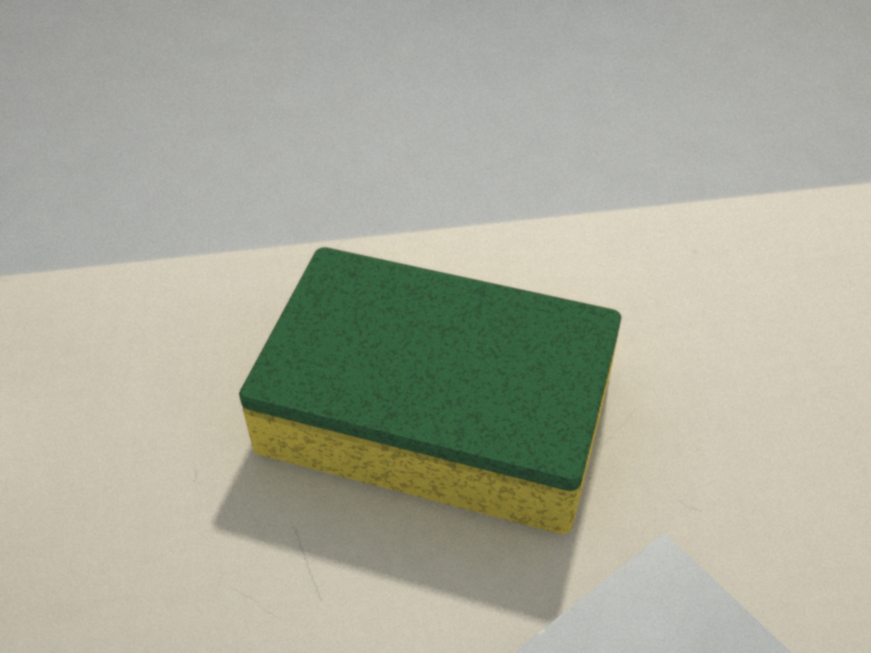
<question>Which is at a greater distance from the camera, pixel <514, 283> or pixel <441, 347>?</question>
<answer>pixel <514, 283></answer>
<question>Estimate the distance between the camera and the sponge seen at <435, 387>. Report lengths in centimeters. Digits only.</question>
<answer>30.3</answer>
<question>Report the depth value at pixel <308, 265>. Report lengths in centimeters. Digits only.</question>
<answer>33.7</answer>
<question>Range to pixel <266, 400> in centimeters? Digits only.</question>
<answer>30.0</answer>
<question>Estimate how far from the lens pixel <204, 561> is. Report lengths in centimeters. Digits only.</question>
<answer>30.0</answer>
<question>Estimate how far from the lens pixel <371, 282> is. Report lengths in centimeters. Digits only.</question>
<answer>33.1</answer>
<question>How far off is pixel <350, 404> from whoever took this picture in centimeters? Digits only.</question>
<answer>29.9</answer>
